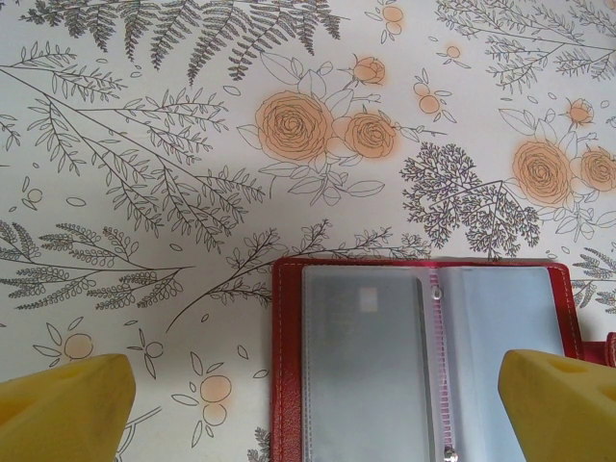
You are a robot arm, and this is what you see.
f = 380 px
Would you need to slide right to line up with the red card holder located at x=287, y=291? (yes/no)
no
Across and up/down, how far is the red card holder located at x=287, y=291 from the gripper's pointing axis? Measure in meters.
Move 0.013 meters to the left and 0.027 meters down.
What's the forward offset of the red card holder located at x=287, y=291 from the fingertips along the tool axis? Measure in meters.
0.072 meters from the fingertips.
